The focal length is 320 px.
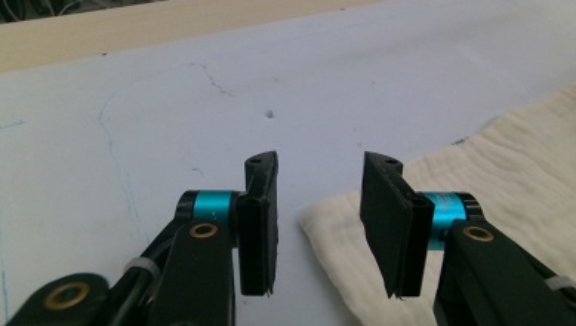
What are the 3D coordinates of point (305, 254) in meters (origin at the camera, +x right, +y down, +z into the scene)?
(0.009, 0.043, 0.153)

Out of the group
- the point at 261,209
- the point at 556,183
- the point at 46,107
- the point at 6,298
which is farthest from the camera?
the point at 556,183

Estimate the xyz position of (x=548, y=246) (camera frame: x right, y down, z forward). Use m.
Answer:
(0.142, 0.046, 0.174)

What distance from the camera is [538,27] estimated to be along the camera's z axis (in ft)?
1.03

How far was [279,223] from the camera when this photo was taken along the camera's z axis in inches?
6.30

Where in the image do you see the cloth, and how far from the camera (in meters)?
(345,215), 0.167 meters

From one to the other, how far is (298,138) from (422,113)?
93 millimetres

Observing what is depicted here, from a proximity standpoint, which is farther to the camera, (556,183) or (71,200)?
(556,183)

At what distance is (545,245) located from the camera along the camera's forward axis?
0.570ft

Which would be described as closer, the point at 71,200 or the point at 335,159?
the point at 71,200

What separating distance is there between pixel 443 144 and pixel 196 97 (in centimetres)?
16.2

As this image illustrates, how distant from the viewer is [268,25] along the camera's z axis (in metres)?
0.26

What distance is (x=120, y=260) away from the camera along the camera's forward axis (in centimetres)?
14.1

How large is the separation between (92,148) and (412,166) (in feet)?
0.60

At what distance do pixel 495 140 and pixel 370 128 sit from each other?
9.2 cm

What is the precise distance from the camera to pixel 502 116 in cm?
23.4

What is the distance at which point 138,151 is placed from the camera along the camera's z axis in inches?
6.88

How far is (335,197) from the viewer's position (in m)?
0.17
